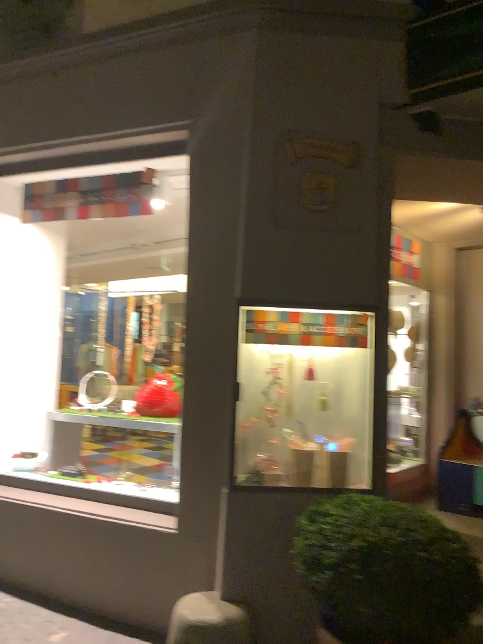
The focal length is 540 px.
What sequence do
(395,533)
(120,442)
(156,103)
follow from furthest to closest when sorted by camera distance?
(120,442), (156,103), (395,533)

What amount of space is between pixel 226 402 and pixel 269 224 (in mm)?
980

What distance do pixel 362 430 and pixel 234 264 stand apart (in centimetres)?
114

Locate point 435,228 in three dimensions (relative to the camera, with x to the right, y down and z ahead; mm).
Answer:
(1670, -738, 4594)

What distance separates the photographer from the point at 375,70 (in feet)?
9.74

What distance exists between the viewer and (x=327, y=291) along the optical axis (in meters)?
2.81

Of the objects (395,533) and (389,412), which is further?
(389,412)

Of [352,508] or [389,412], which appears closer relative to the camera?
[352,508]

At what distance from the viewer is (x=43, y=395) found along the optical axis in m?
4.24

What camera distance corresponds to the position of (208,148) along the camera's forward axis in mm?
3070

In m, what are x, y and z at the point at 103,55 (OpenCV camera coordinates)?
(-0.87, -1.65, 3.41)

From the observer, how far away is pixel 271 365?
9.43ft

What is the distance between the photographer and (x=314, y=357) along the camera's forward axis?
2.89 meters

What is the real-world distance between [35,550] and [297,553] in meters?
1.92

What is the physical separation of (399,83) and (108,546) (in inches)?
124

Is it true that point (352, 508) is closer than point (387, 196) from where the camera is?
Yes

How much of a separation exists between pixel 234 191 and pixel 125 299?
5.13 feet

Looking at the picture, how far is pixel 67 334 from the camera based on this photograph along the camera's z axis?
14.8 ft

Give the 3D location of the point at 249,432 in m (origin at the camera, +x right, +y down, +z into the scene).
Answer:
(0.05, 0.63, 2.86)

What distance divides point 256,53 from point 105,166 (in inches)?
49.5

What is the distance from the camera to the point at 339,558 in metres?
2.16

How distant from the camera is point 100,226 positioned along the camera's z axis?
154 inches

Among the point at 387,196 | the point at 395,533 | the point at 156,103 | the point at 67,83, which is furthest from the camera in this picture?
the point at 67,83
